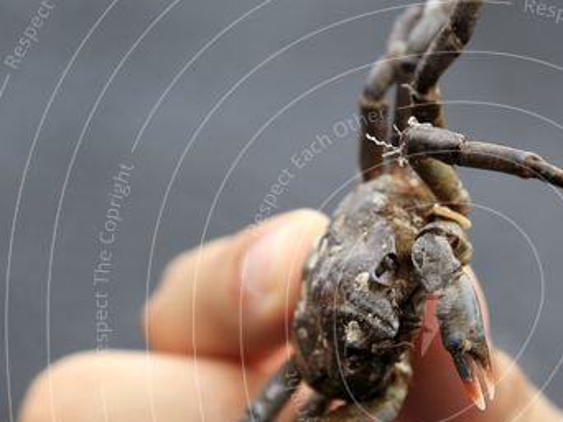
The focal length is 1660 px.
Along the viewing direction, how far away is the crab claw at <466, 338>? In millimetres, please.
approximately 250 millimetres
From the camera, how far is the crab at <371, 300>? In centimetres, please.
approximately 27.0 centimetres
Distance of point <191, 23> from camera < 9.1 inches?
no
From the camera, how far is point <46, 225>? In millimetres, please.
approximately 337 millimetres
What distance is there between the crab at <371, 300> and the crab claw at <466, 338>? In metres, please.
approximately 0.026 metres
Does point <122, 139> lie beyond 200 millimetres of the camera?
yes
